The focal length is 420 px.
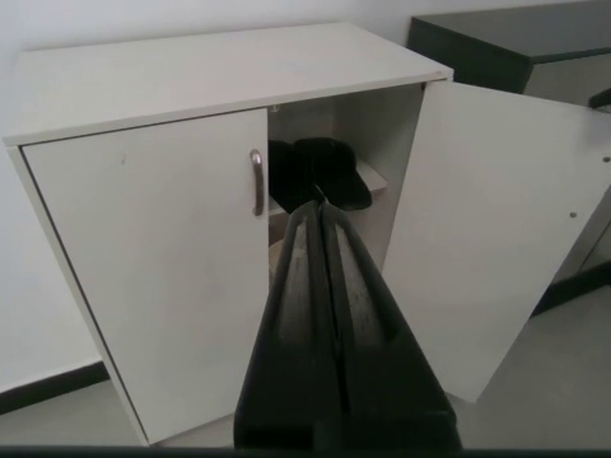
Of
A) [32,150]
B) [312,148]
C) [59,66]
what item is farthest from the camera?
[312,148]

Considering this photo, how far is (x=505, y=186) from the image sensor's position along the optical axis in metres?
0.698

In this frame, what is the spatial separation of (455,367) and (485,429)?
0.960 feet

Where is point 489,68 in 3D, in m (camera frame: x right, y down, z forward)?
(0.327, -0.287, 0.754)

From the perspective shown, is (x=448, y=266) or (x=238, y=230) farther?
(x=448, y=266)

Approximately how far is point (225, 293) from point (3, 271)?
0.462m

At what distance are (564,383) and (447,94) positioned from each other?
3.477 feet

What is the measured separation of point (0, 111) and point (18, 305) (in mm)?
410

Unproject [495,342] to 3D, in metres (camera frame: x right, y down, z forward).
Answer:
(0.400, 0.240, 0.888)

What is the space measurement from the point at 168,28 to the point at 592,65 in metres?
0.746

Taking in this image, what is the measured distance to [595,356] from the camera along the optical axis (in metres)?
1.345

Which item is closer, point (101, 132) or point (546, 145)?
point (101, 132)

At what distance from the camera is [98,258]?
51.9 cm

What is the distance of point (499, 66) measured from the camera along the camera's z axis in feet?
2.438

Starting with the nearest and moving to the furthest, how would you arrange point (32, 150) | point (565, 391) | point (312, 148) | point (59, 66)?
point (32, 150)
point (59, 66)
point (312, 148)
point (565, 391)

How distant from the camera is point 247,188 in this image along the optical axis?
566 millimetres

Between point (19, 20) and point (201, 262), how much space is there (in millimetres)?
434

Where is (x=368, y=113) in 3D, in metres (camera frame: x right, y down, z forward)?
(0.118, -0.218, 0.792)

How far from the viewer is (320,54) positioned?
0.608 meters

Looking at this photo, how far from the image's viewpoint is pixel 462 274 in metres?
0.803

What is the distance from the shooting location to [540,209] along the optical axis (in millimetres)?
698

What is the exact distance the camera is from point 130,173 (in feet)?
1.563

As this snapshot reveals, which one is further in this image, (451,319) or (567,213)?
(451,319)
